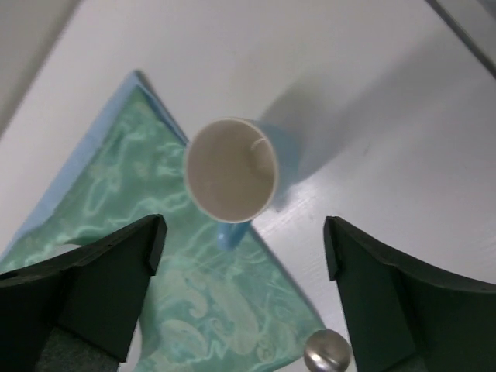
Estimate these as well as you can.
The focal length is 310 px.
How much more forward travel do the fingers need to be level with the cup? Looking down the gripper's axis, the fingertips are behind the cup by 5.5 in.
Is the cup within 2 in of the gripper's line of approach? nope
